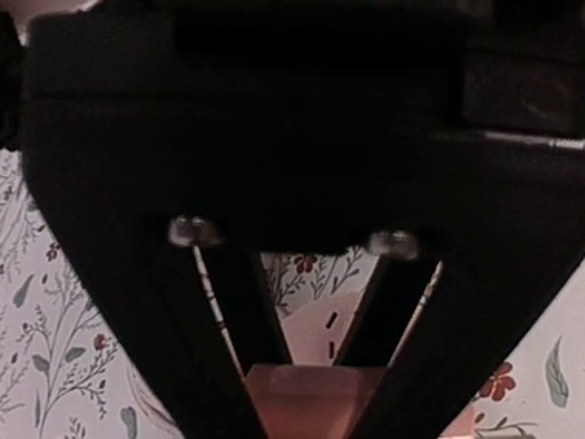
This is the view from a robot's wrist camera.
Operator: For point column 111, row 351 and point column 136, row 144, whose distance to the camera is larger?
Robot: point column 111, row 351
Operator: What's the length of the vector from point column 34, row 334 to point column 490, row 277 (centimeters)?
Robot: 40.1 centimeters
Operator: What's the range from the camera to point column 425, row 337 (centimeters)?
Robot: 6.4 centimeters
Operator: Point column 136, row 432 or point column 34, row 334: which one is farther away from the camera?
Robot: point column 34, row 334
Operator: depth from camera for point column 550, row 223
(Unit: centimeters)
Robot: 5.3 centimeters
